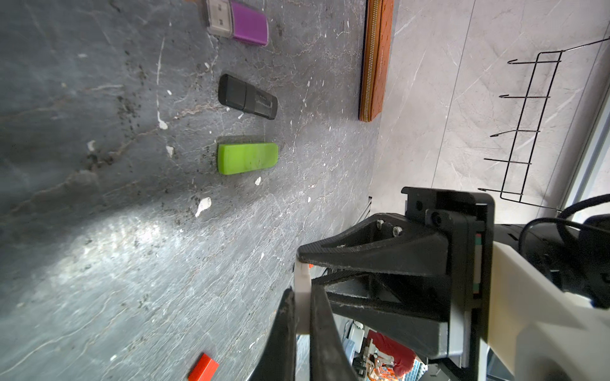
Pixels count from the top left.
To reach the purple plastic usb drive, which way would the brown leather wallet need to slide across the image, right or left? Answer: Left
Hey, quick question: would the green cover located at (240,157) be too wide for the gripper if the fingers open to 40 millimeters? Answer: No
Toward which side of the frame must the green cover located at (240,157) be moved to get to the brown leather wallet? Say left or right. Answer: Right
Along the camera's depth axis, is the brown leather wallet closer or farther than the green cover located at (240,157)? Answer: Farther
In the image, going from the purple plastic usb drive to the green cover located at (240,157), is the direction up or down? Answer: Down
does moving the purple plastic usb drive to the brown leather wallet mean bringing it closer to the camera or farther from the camera? Answer: Farther
which way does the green cover located at (240,157) move in the image to get to the brown leather wallet, up or down? Answer: Up
